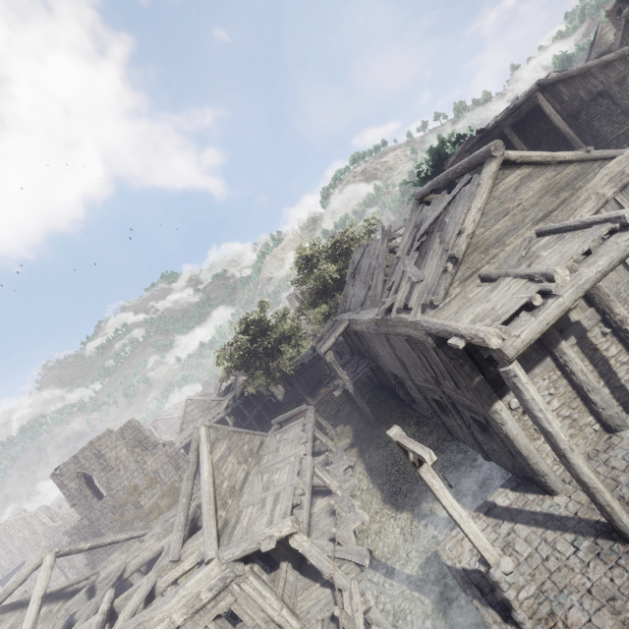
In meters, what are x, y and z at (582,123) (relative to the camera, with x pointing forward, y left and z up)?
(21.25, -18.10, 12.92)

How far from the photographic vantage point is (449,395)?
10883 mm

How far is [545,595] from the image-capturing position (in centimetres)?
684

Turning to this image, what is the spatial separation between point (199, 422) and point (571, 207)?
39381mm

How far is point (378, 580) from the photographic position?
37.3 ft

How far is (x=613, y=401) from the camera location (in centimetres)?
920

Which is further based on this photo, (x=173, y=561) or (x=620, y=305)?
(x=173, y=561)

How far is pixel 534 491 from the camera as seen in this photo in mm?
9055

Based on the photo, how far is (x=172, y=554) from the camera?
1188 cm

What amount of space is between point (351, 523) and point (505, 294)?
32.3ft

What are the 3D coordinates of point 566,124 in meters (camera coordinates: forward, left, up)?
(20.23, -16.22, 12.24)

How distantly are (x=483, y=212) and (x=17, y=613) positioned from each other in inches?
1069

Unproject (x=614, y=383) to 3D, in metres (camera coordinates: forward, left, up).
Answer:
(9.24, -8.82, -2.04)

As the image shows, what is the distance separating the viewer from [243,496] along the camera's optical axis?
12.2 metres

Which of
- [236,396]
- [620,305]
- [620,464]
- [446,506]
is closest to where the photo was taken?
[446,506]

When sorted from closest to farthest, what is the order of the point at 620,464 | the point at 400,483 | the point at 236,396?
the point at 620,464
the point at 400,483
the point at 236,396

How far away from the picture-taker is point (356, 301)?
770 inches

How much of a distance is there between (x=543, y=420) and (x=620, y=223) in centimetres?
498

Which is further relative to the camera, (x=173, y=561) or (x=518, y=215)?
(x=173, y=561)

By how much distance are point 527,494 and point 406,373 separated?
18.5ft

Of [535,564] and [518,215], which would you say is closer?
[535,564]

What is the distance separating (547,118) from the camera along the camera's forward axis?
872 inches

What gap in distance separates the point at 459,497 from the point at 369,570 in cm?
441
